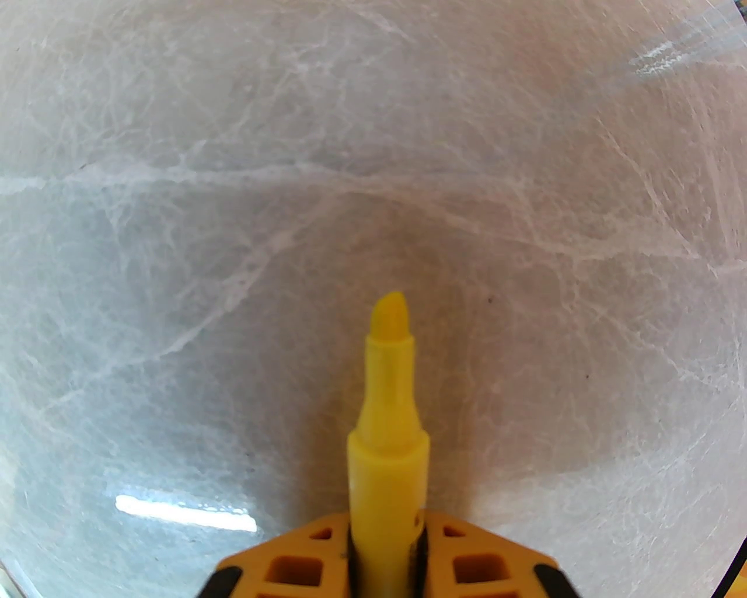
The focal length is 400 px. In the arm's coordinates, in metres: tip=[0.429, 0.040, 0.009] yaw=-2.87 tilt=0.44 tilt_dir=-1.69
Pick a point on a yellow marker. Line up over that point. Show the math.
Yellow marker: pixel (387, 420)
Going straight down, the gripper lands at: (385, 515)
Offset right in the image ≈ -0.003 m
Offset up in the image ≈ 0.033 m
Image right, in the arm's axes = (cos(yaw), sin(yaw)) = (cos(-2.87), sin(-2.87)) = (-0.963, -0.268)
Image up, in the arm's axes = (-sin(yaw), cos(yaw)) = (0.268, -0.963)
Move = offset right × image right + offset up × image up = -0.003 × (-0.963, -0.268) + 0.033 × (0.268, -0.963) = (0.012, -0.031) m
Goal = tip + move = (0.429, 0.040) + (0.012, -0.031) = (0.441, 0.009) m
Length of the move = √(0.012² + (-0.031)²) = 0.033 m
Lined up before the move (within 0.02 m)? 0.033 ≥ 0.02, so no
